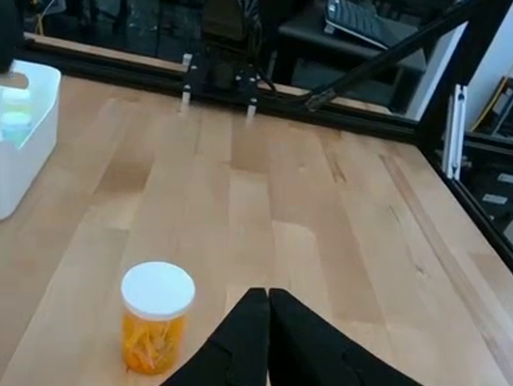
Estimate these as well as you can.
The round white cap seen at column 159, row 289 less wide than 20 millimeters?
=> No.
